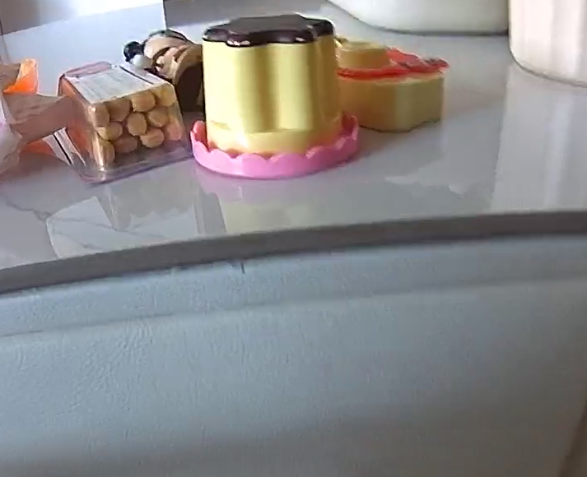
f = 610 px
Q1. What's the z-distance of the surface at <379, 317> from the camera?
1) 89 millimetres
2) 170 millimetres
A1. 2) 170 millimetres

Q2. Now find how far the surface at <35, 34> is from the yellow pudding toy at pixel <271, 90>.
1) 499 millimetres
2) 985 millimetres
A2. 1) 499 millimetres

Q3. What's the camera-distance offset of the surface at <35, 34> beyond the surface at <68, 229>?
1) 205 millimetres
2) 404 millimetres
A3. 2) 404 millimetres

